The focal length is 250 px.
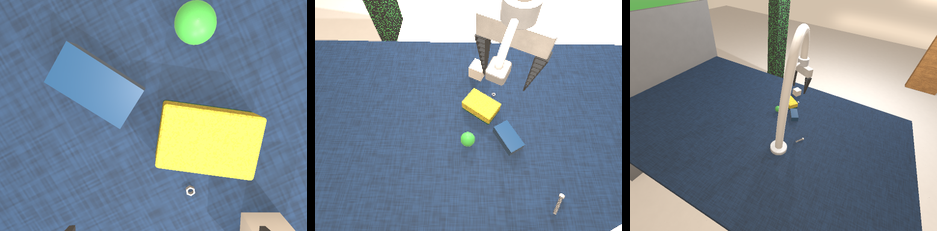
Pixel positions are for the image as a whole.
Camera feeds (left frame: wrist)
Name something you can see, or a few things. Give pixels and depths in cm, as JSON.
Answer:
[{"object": "nut", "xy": [192, 192], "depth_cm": 28.7}, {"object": "ball", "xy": [195, 22], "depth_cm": 21.7}, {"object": "block", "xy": [94, 84], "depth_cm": 23.6}, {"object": "sponge", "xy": [209, 140], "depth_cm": 23.9}]

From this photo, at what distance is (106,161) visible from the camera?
283 millimetres

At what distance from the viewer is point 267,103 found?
269mm

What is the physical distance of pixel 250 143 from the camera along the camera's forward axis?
0.239 metres

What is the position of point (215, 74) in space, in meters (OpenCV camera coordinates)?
(0.066, -0.043, 0.264)

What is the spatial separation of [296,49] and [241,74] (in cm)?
6.2

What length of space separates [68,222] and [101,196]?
53mm

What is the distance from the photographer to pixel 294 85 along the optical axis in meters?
0.265

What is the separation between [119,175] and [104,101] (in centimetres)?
9.5

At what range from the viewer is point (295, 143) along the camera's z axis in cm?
27.7

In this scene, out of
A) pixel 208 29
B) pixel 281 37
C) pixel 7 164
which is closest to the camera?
pixel 208 29

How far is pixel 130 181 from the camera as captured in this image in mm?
288

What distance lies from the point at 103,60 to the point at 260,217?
0.248 metres

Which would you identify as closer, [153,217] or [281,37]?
[281,37]

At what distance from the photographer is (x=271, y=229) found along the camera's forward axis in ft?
0.856

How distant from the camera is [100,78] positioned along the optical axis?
9.26 inches

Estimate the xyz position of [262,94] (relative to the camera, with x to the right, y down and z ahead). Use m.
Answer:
(0.118, -0.023, 0.267)

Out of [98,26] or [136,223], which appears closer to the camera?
[98,26]
